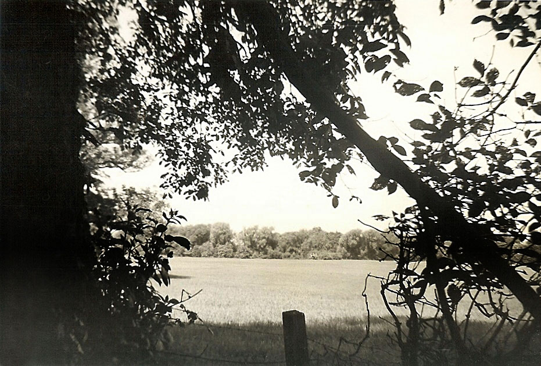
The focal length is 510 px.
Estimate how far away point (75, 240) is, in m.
2.594
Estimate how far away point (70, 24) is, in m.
2.612
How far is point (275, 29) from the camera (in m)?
2.539
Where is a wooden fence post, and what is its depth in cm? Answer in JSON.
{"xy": [295, 338], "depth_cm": 240.1}
